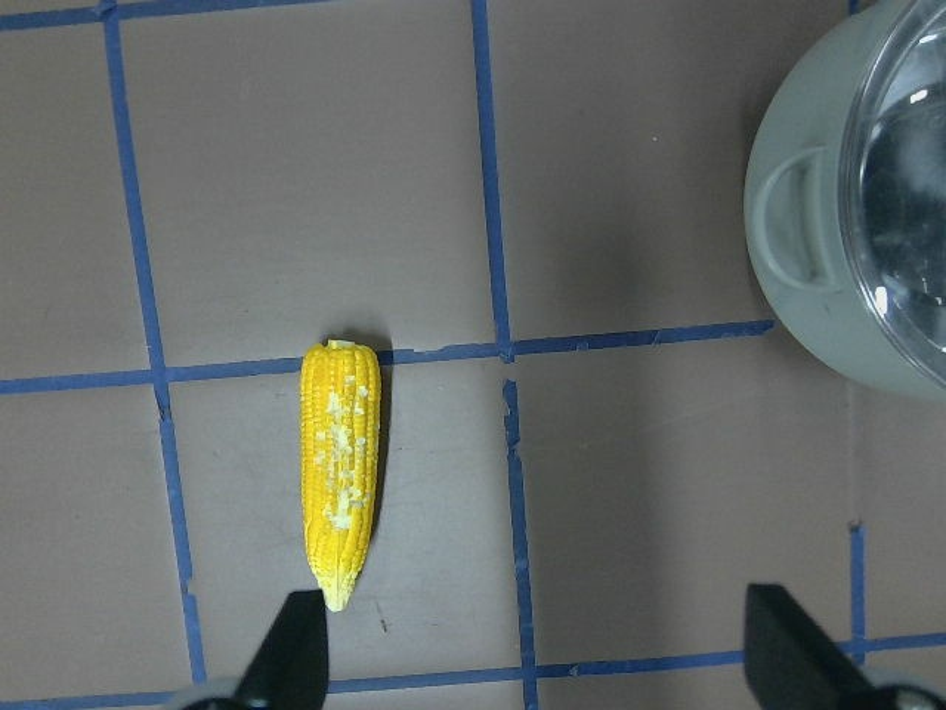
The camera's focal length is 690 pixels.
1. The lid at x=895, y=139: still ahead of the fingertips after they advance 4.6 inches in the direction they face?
Yes.
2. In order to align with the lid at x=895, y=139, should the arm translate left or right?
Right.
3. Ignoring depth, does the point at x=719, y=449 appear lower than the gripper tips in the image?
No.
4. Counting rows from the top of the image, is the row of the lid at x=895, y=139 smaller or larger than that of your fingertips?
Smaller.
